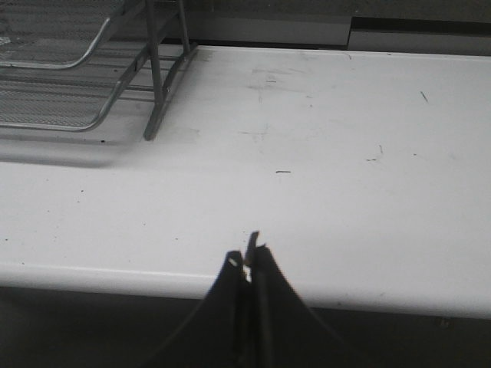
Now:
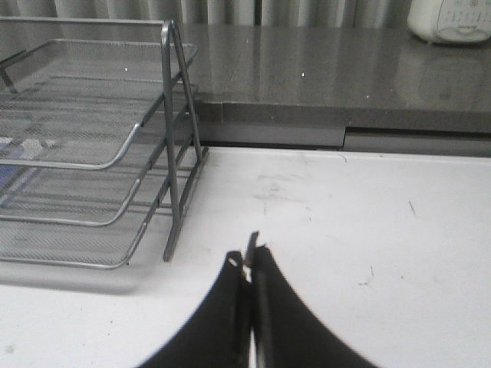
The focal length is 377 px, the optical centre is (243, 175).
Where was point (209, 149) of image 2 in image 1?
[198, 46]
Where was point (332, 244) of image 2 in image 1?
[336, 127]
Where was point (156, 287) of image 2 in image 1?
[136, 161]
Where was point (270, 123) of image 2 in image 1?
[266, 13]
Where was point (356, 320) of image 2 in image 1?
[364, 191]
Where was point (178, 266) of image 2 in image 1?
[161, 144]
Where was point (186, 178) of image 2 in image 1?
[171, 67]
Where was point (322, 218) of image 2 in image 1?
[325, 105]
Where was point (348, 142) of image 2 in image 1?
[353, 40]
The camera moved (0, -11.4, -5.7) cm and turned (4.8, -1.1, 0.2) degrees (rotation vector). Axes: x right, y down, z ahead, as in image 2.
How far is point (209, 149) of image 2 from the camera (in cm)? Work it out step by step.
Same point in image 1: (198, 46)
Lens distortion: small
Without the rotation = (198, 46) rotated by (-4.8, 1.1, -0.2) degrees = (206, 81)
Parallax in y = 81 − 149 = -68 px
Pixels from centre = 81 − 175 = -94 px
Depth = (focal length × move down − pixels from centre × move ahead) ÷ parallax = (377 × (-11.4) − (-94) × (-5.7)) ÷ (-68) = (-4297.8 − 535.8) ÷ (-68) = -4833.6 ÷ (-68) = 71.1 cm
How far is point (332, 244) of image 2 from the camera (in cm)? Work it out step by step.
Same point in image 1: (336, 127)
Lens distortion: small
Without the rotation = (336, 127) rotated by (-4.8, 1.1, -0.2) degrees = (343, 158)
Parallax in y = 158 − 244 = -86 px
Pixels from centre = 158 − 175 = -17 px
Depth = (focal length × move down − pixels from centre × move ahead) ÷ parallax = (377 × (-11.4) − (-17) × (-5.7)) ÷ (-86) = (-4297.8 − 96.9) ÷ (-86) = -4394.7 ÷ (-86) = 51.1 cm
